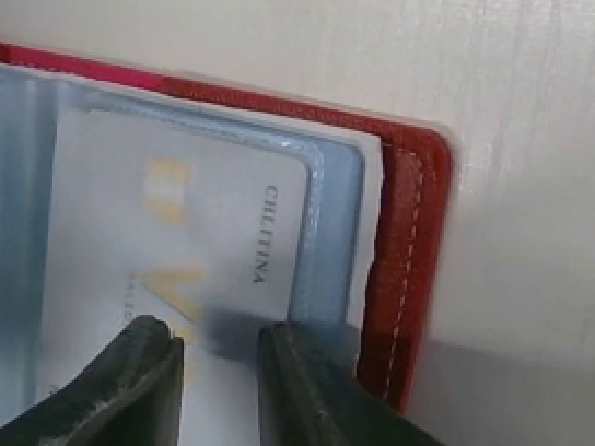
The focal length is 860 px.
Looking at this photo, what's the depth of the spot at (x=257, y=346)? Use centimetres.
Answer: 15.6 centimetres.
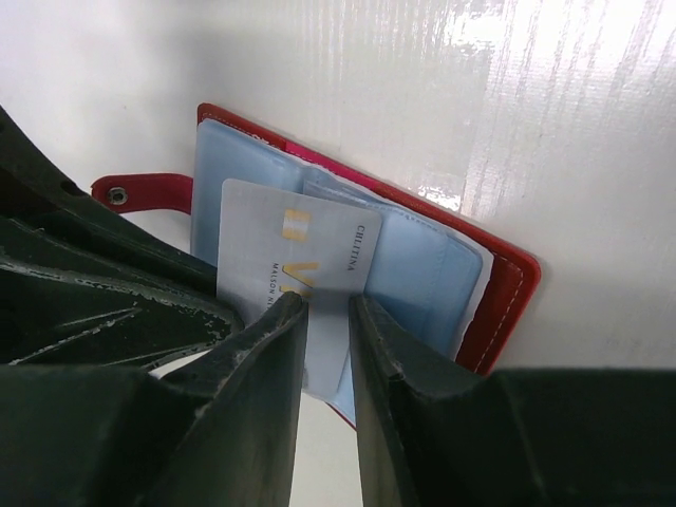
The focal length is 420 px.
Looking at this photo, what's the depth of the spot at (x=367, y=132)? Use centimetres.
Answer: 14.1 centimetres.
